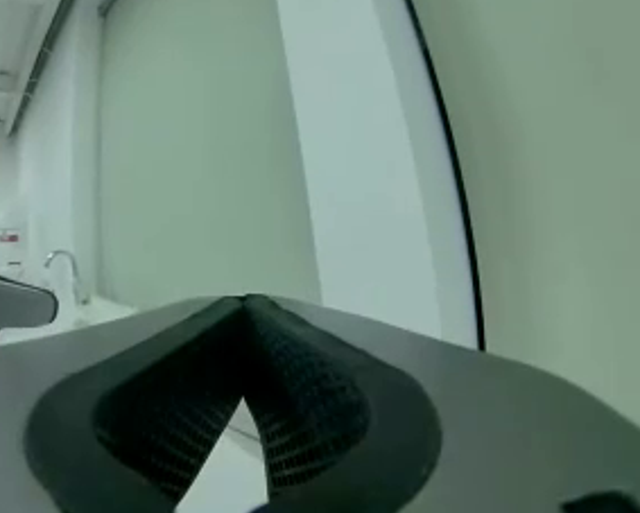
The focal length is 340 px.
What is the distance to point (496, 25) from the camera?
1.693 feet

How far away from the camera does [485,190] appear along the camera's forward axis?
612 mm

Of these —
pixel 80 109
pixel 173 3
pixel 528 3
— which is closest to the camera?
pixel 528 3

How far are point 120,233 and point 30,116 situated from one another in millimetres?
2829

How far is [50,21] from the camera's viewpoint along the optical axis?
159.8 centimetres

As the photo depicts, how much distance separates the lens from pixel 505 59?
0.53 m

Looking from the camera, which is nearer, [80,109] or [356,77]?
[356,77]

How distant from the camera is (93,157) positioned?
5.398 ft

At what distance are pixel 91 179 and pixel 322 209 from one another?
1.70 metres

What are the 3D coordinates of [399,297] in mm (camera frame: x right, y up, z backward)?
(121, -64, -553)

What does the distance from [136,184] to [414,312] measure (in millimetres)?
1345

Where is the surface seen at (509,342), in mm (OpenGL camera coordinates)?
(345, -170, -639)

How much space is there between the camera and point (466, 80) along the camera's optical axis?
57.7 centimetres

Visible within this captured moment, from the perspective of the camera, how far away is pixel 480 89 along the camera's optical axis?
1.863 feet

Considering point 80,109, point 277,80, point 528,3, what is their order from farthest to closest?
point 80,109
point 277,80
point 528,3

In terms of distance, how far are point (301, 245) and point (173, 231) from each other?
24.53 inches

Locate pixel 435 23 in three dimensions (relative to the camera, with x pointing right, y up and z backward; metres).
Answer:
(0.256, 0.441, -0.575)

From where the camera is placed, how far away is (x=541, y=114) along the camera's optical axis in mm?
523

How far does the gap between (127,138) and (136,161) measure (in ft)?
0.54

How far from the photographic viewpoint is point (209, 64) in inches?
38.66

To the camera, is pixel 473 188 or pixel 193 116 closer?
pixel 473 188

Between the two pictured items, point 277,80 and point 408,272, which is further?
point 277,80

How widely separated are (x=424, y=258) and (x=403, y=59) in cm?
33.0
